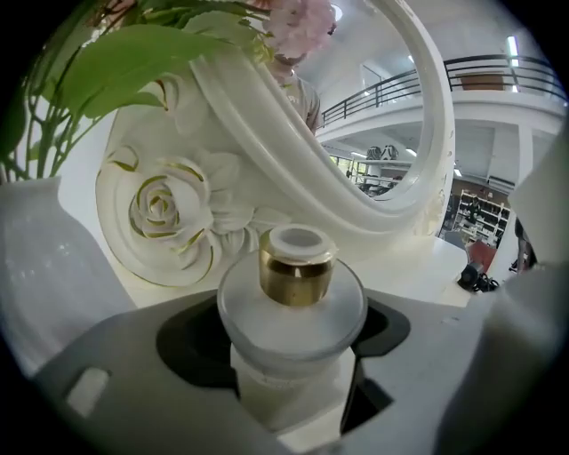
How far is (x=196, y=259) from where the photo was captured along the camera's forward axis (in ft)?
0.324

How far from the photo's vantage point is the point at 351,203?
120 millimetres

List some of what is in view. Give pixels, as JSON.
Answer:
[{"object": "white vase", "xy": [35, 266]}]

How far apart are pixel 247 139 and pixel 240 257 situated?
9.5 centimetres

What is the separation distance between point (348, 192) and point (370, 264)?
0.130m

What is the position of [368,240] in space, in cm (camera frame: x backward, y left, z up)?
(-15.6, -10.6, -1.8)

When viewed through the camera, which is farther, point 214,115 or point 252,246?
point 252,246

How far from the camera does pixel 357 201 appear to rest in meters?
0.122

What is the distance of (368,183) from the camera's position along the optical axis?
324.8 cm

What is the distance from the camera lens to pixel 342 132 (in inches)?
126.12

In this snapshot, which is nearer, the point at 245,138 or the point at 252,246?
the point at 245,138

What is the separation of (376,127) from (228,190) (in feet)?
12.733

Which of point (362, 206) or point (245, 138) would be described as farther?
point (362, 206)

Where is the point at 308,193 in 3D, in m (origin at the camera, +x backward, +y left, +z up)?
(-0.102, -0.017, 0.026)

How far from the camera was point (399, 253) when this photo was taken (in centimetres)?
20.9

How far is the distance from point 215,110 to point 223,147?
25 millimetres

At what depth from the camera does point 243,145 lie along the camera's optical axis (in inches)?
3.06

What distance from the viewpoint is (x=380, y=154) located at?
108.25 inches
